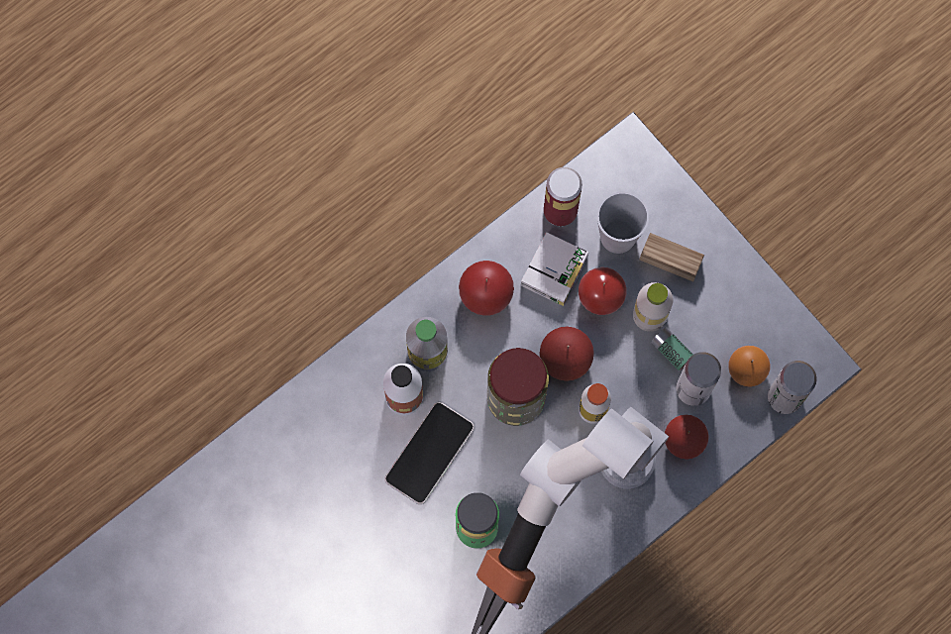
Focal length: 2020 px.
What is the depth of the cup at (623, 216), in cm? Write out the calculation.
Actual size: about 8.9 cm
Opposite edges: (623, 192), (623, 252)
Size in pixels = 252 - 192 = 60 px
Distance from the camera = focal length * actual size / size in pixels = 2020 * 8.9 / 60 = 299.6 cm
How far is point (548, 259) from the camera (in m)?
3.08
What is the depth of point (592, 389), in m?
2.94
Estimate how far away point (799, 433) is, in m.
3.65
